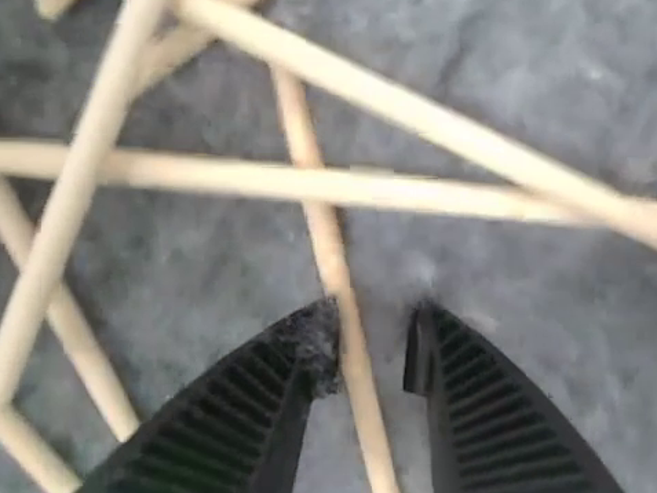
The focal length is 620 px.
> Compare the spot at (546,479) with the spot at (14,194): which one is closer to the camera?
The spot at (546,479)
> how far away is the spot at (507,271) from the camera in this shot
12.5 centimetres
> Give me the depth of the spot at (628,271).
12.4 centimetres
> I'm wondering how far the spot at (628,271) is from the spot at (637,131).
2.8 centimetres
